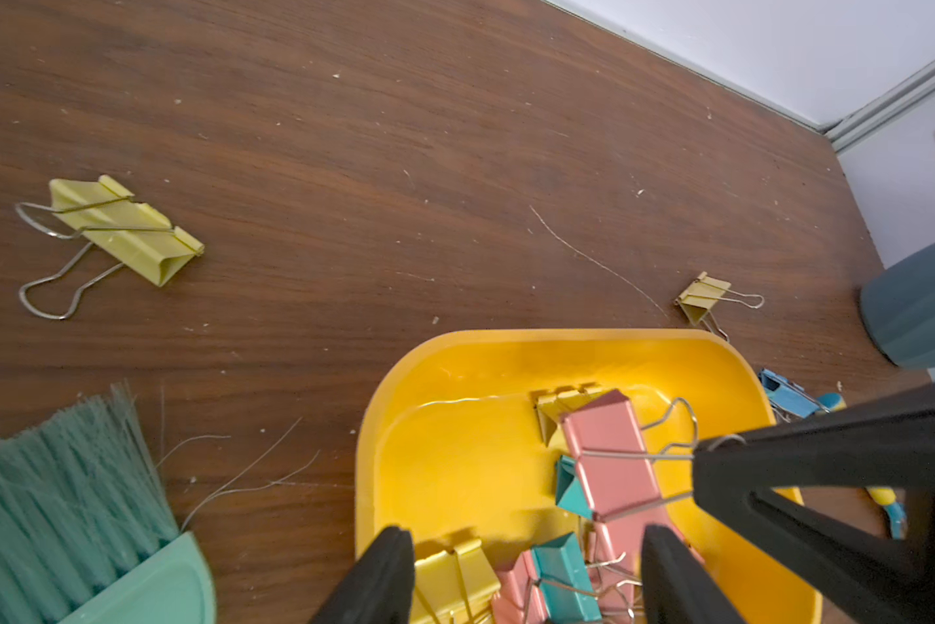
Image vertical correction to aim the jaws at the yellow binder clip at pixel x=99, y=210 = Up.
gripper translation to the teal brush = Left 17.4 cm; down 6.4 cm; forward 3.9 cm.
the yellow binder clip at pixel x=99, y=210 forward separation from the gripper tips along the approach axis = 12.5 cm.
the yellow binder clip at pixel x=99, y=210 left or right of hand = Left.
